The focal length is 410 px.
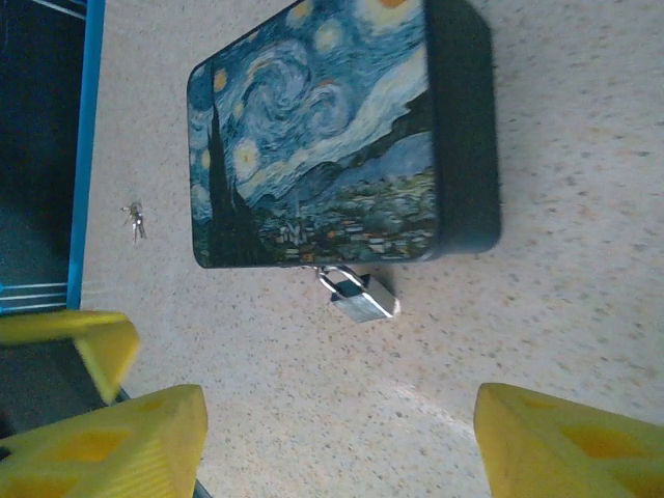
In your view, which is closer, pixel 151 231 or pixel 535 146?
pixel 535 146

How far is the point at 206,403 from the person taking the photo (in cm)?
39.2

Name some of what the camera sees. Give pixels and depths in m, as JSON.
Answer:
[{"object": "blue rail", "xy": [87, 156], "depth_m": 0.625}]

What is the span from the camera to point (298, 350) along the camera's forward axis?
30.7cm

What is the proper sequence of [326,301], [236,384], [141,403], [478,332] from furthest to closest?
[236,384]
[326,301]
[478,332]
[141,403]

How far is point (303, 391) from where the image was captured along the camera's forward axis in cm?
30.4

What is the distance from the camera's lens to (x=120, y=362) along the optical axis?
0.197 meters

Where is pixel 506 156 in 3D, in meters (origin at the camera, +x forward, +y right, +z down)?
(0.204, 0.087, -0.049)

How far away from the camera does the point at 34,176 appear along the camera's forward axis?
0.626m

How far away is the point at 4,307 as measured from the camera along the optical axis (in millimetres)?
645

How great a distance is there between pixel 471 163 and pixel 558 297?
77mm

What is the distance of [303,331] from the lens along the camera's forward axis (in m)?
0.302

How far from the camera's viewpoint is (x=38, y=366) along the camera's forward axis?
16.7 centimetres

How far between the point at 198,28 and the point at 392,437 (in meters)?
0.398

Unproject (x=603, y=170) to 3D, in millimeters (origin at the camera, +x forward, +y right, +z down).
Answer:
(177, 119, -36)

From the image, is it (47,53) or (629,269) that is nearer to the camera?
(629,269)

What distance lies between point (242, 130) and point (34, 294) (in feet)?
2.120

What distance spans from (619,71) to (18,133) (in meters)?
0.736
